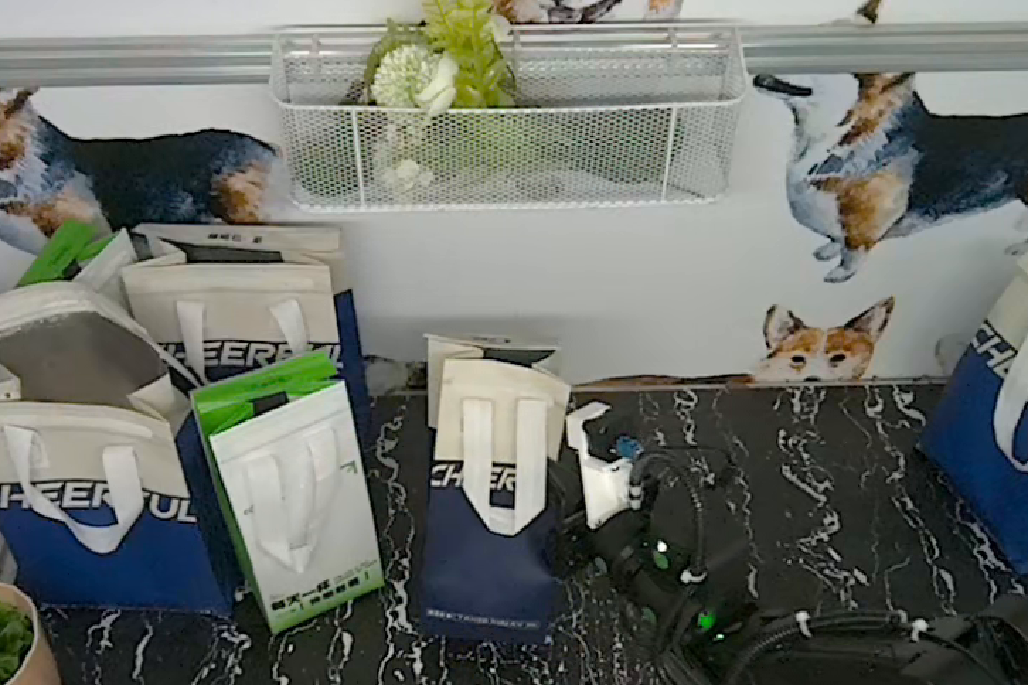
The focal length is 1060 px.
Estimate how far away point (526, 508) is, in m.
0.89
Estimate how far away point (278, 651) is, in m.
1.02
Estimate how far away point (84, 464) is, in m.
0.90
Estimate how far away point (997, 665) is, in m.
0.58
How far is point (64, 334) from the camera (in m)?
0.93
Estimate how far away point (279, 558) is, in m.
0.92
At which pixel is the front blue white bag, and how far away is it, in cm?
(221, 304), 99.1 cm
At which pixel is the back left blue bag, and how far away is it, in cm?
(96, 469), 88.2 cm
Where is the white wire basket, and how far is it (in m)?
(601, 115), 0.860 m
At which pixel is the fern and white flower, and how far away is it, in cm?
(455, 58), 83.5 cm
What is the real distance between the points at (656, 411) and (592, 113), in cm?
44.5
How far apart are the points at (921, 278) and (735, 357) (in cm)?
21.8
